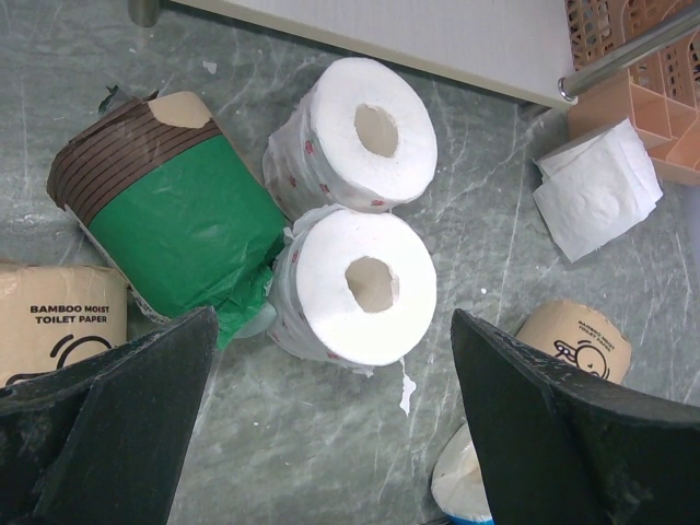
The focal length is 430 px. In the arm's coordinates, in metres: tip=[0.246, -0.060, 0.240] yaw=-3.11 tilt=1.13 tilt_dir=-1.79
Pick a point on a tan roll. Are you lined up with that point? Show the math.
Tan roll: pixel (56, 328)
Going straight down, the gripper lands at: (236, 336)
Gap right in the picture ≈ -0.104 m
Gap up in the picture ≈ -0.001 m
Picture right, in the arm's axes = (cos(yaw), sin(yaw)) = (cos(-3.11), sin(-3.11)) = (-1.000, -0.032)
Picture up, in the arm's axes = (-sin(yaw), cos(yaw)) = (0.032, -1.000)
Move = gap right * picture right + gap up * picture up = -0.104 * (-1.000, -0.032) + (-0.001) * (0.032, -1.000) = (0.104, 0.004) m
Target = tip + move = (0.246, -0.060) + (0.104, 0.004) = (0.350, -0.056) m
Length of the move = sqrt(0.104^2 + 0.004^2) = 0.104 m
Lined up (within 0.02 m)? 0.104 >= 0.02, so no
